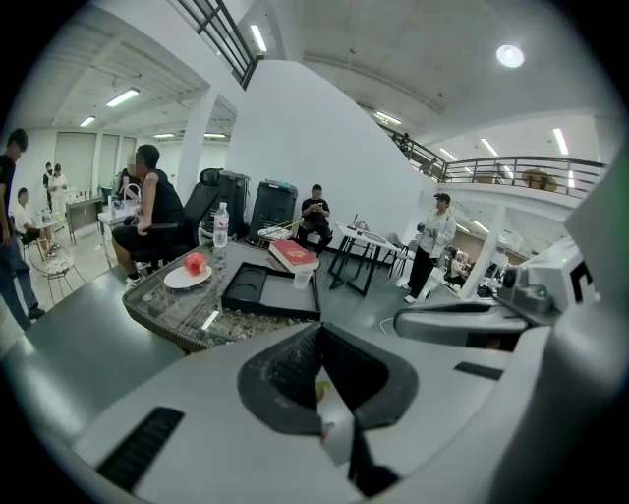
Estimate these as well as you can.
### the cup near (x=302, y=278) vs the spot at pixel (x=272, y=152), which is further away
The spot at pixel (x=272, y=152), it's more distant.

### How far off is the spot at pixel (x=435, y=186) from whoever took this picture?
Roughly 4.039 m.

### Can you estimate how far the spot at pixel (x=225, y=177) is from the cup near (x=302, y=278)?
I'd say 2.144 m.

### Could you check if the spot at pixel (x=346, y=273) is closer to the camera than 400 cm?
yes

